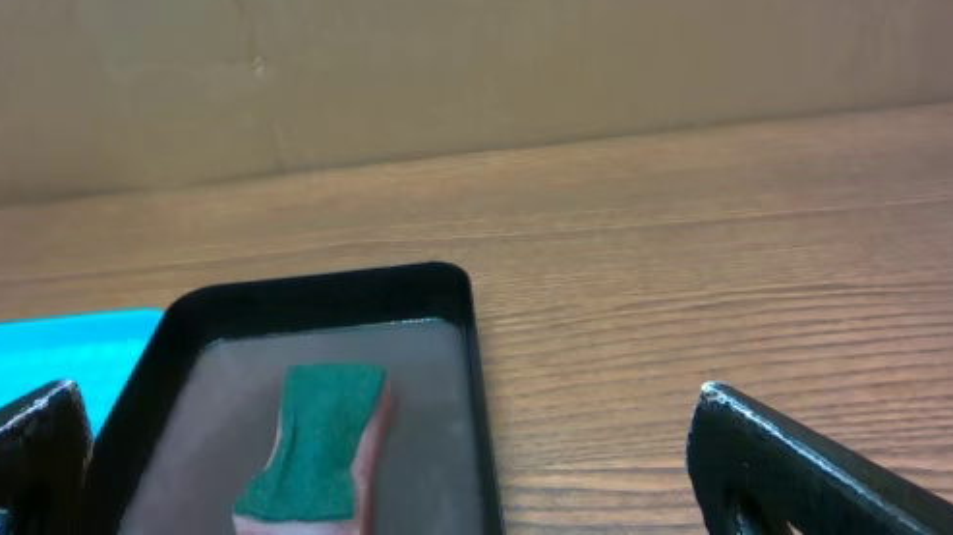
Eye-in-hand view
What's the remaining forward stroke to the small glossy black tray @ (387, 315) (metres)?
Around 0.257 metres forward.
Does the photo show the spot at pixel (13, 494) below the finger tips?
Yes.
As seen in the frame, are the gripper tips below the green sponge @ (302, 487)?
No.
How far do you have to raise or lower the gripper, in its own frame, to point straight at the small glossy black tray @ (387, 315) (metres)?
It's 0.171 metres down in the gripper's frame.
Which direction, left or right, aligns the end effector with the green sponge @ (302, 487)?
Left!
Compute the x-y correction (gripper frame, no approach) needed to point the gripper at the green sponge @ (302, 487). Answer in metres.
You'd move 0.037 metres left and 0.162 metres down.
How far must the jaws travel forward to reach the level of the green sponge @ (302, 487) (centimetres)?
About 12.1 centimetres, forward only.
